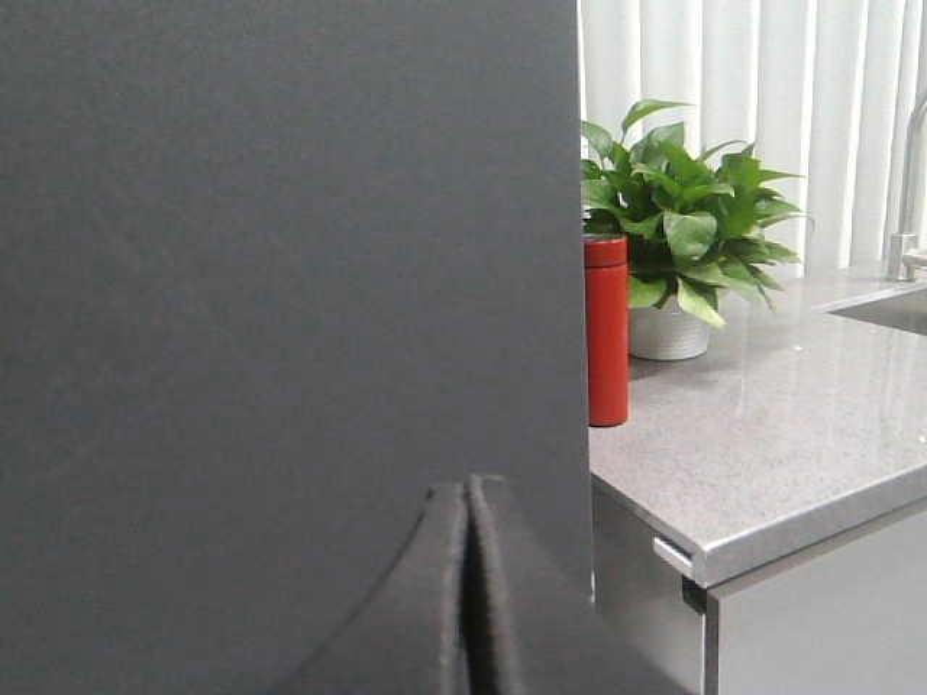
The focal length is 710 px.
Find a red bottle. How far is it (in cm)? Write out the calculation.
Location: (606, 330)
Edge pixels: (606, 238), (606, 426)
Size in pixels = 426 - 238 = 188 px
Real size: about 21.9 cm
Depth = focal length * real size / size in pixels = 710 * 21.9 / 188 = 82.7 cm
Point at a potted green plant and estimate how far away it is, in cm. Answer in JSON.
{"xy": [674, 246], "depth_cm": 87.1}
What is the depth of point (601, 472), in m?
0.72
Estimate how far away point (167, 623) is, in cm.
42.4
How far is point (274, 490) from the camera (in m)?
0.43
